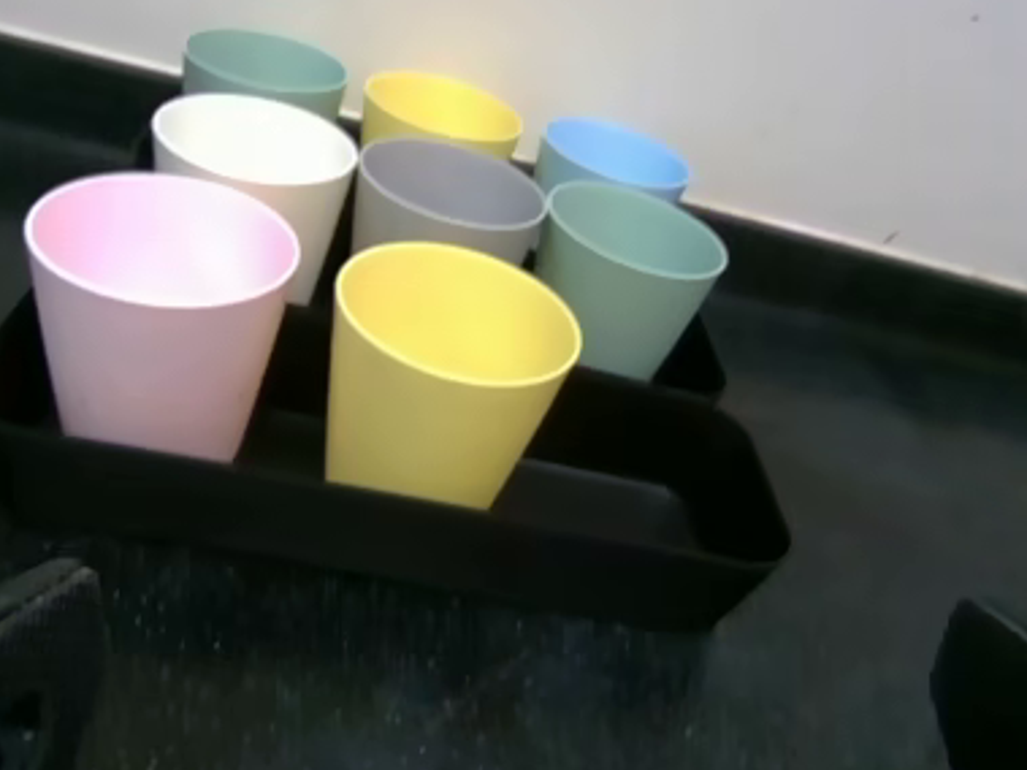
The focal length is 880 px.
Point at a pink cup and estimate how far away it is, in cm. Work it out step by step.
Position in the image: (163, 256)
Opposite edges: (127, 442), (173, 177)
Span in the image = sqrt((173 - 127)**2 + (442 - 177)**2) = 269 px
Actual span ~ 9.1 cm
Distance from the camera = focal length * actual span / span in the image = 880 * 9.1 / 269 = 29.8 cm
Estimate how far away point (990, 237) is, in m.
0.637
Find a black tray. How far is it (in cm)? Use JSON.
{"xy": [659, 483], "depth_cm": 38.9}
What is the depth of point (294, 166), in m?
0.382
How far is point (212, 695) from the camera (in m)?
0.260
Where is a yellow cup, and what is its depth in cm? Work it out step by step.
Position in the image: (453, 334)
Opposite edges: (425, 498), (470, 250)
Span in the image = sqrt((470 - 425)**2 + (498 - 250)**2) = 252 px
Actual span ~ 9.1 cm
Distance from the camera = focal length * actual span / span in the image = 880 * 9.1 / 252 = 31.8 cm
